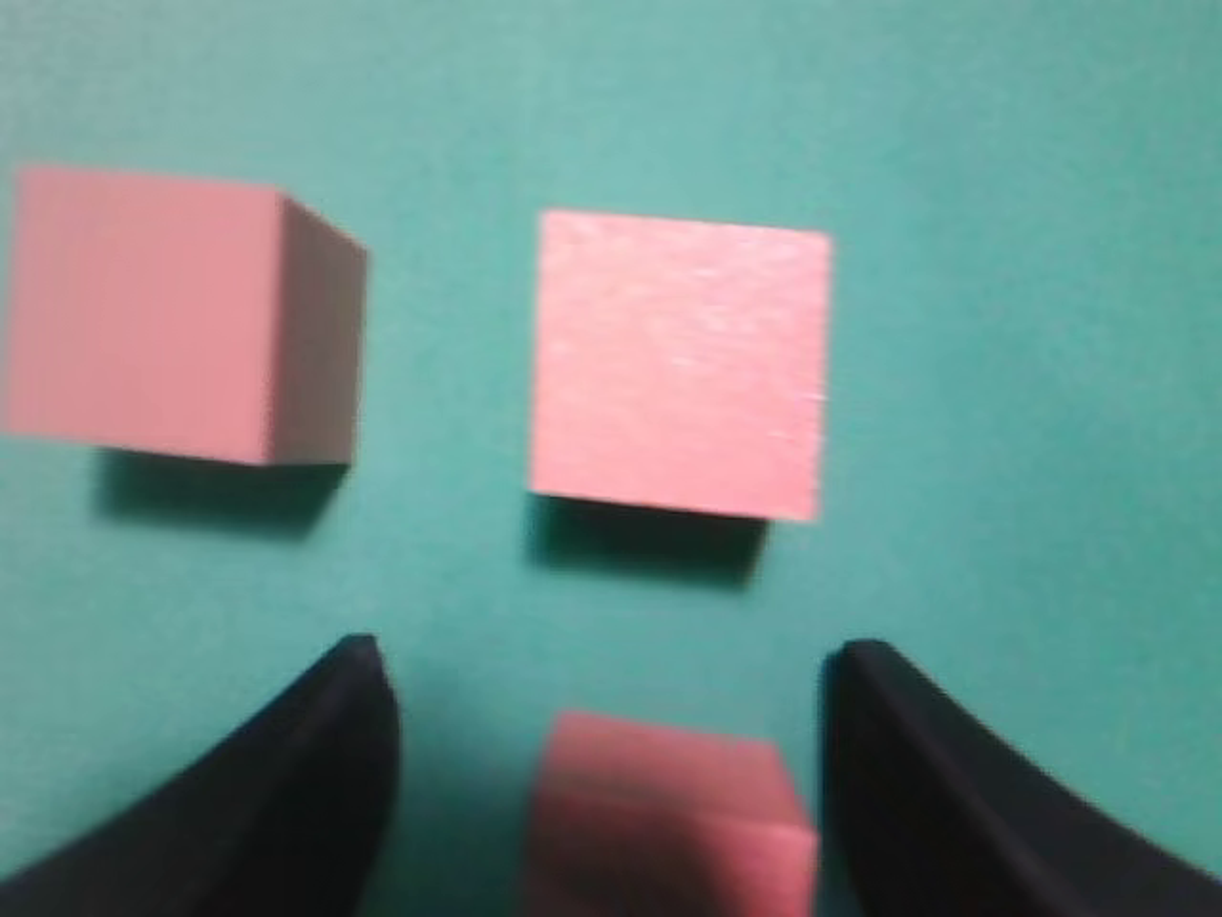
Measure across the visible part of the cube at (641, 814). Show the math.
Physical size ≈ 2.9 cm
Edges: (531, 814), (806, 814)
Size in pixels = 806 − 531 = 275 px
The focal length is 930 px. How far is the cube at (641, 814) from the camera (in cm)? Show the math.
Distance = focal length × physical size ÷ size in pixels = 930 × 2.9 ÷ 275 = 9.8 cm
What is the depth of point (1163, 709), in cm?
12.0
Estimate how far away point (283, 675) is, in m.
0.13
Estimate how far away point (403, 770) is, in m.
0.13
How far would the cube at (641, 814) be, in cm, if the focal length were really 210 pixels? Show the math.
Distance = focal length × physical size ÷ size in pixels = 210 × 2.9 ÷ 275 = 2.2 cm
